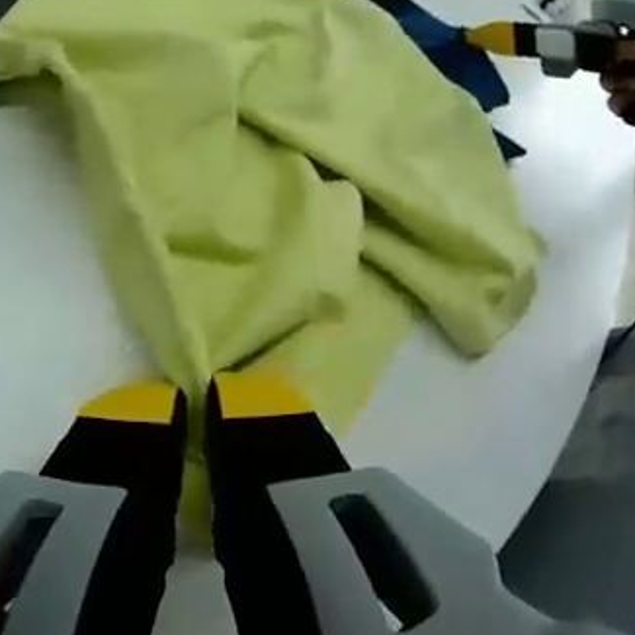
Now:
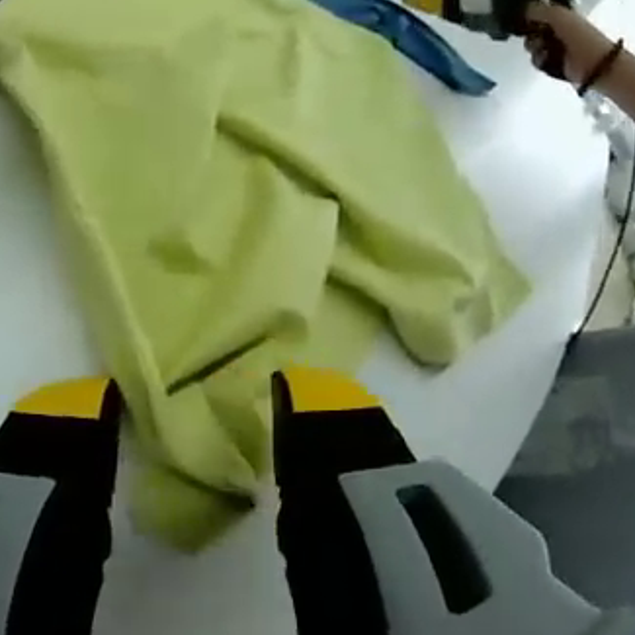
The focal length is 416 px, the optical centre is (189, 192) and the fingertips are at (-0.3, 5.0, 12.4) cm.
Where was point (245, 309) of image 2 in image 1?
[283, 298]
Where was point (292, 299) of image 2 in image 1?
[328, 289]
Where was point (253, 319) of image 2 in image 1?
[291, 307]
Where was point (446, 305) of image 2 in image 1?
[481, 294]
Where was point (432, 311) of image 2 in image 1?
[468, 299]
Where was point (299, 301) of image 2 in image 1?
[335, 291]
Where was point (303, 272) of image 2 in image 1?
[337, 266]
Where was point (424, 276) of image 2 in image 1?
[459, 265]
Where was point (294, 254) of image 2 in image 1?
[326, 248]
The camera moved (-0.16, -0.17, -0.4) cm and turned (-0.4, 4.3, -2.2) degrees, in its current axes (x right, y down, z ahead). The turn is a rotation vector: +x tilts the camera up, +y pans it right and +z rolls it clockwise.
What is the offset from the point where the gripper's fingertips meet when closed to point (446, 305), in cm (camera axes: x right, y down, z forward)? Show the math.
Match in image 1: (481, 294)
Lens distortion: too large to triangulate
Estimated depth ≈ 17.4 cm
Right of the camera ≈ 12.9 cm
Down from the camera ≈ 5.7 cm
From the fingertips = (right, down, depth) − fingertips = (12.9, 5.7, 17.4) − (-0.3, 5.0, 12.4) = (13.2, 0.7, 5.0) cm
Would the fingertips close on that exact spot? no
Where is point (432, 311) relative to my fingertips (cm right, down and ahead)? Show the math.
Match in image 1: (468, 299)
Lens distortion: too large to triangulate
Estimated depth ≈ 17.1 cm
Right of the camera ≈ 11.9 cm
Down from the camera ≈ 5.8 cm
From the fingertips = (right, down, depth) − fingertips = (11.9, 5.8, 17.1) − (-0.3, 5.0, 12.4) = (12.2, 0.8, 4.7) cm
Would the fingertips close on that exact spot? no
